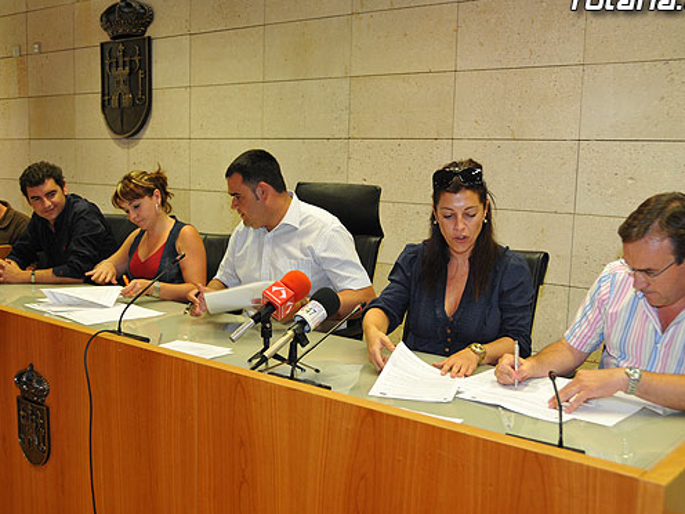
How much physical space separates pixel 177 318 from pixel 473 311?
1000mm

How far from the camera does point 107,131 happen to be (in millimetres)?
5480

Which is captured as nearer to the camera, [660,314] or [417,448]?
[417,448]

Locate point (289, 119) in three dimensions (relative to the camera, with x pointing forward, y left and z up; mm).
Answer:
(4413, 332, 856)

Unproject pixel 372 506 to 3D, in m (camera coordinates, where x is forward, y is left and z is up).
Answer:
(1.26, -0.05, -0.45)

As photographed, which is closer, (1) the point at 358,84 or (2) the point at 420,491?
(2) the point at 420,491

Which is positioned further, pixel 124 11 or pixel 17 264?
pixel 124 11

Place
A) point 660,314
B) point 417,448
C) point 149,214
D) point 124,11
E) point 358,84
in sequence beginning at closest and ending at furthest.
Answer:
point 417,448 → point 660,314 → point 149,214 → point 358,84 → point 124,11

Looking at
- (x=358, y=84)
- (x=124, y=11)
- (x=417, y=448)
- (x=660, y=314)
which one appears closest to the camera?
(x=417, y=448)

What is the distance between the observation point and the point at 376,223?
3042 millimetres

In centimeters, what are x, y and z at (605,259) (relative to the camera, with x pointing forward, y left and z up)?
(335, -124, -1)

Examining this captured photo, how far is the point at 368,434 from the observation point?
1.25 meters

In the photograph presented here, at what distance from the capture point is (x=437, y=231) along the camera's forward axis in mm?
2268

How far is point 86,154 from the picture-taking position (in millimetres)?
5645

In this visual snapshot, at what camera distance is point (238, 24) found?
4.61m

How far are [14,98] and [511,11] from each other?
4.71 m

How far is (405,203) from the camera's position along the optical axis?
3971 millimetres

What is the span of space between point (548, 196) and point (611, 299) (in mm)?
1669

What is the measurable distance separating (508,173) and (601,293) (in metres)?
1.75

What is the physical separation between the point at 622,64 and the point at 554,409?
7.39ft

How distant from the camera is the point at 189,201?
197 inches

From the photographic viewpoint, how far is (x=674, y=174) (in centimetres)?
314

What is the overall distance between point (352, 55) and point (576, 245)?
167 cm
